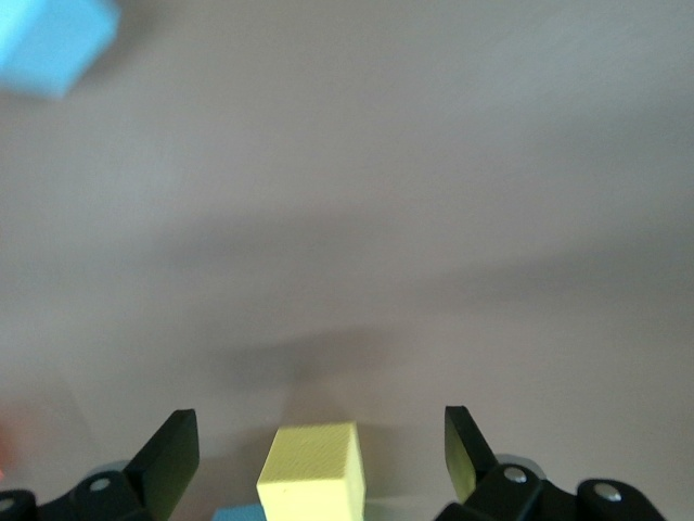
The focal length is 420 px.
Could you check which is nearer to the camera, the spot at pixel <380, 383> or the spot at pixel <457, 142>? Answer: spot at pixel <457, 142>
Is the spot at pixel <631, 373> further back in the scene than the spot at pixel <641, 110>? Yes or no? Answer: yes
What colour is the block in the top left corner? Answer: Light blue
What's the z-distance of the spot at pixel <165, 345> from the camera (meters)? No need to be exact. Answer: 0.32
What's the z-distance of the yellow block at pixel <312, 485> from the camera (meters)? No need to be exact. Answer: 0.27
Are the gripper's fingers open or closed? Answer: Open
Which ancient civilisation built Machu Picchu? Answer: The Inca
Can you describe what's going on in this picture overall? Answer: A robot gripper is held over a plain, pale grey surface with a few coloured blocks on it. One block sits between the gripper's two dark fingers, and others are only partly in view. Soft shadows fall across the otherwise bare surface.
